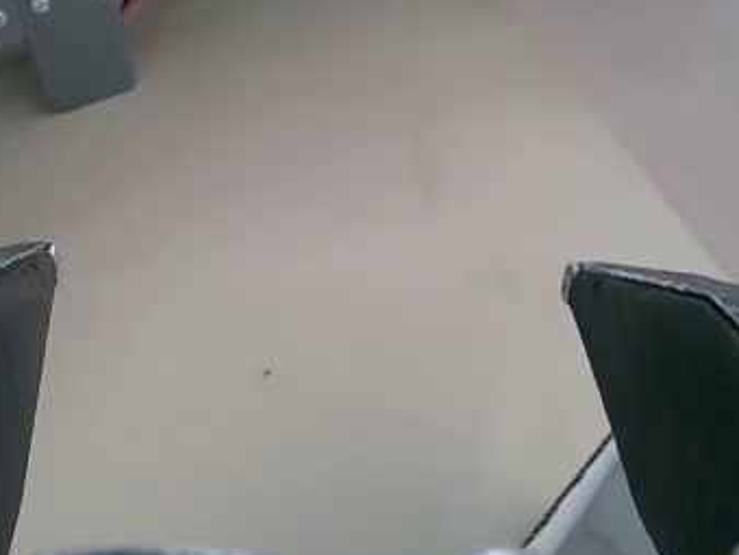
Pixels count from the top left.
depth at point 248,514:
25 centimeters
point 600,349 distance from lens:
10 centimeters
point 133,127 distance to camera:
34 centimeters
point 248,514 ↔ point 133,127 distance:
17 centimeters
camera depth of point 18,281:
9 centimeters
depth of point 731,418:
8 centimeters
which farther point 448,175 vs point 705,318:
point 448,175
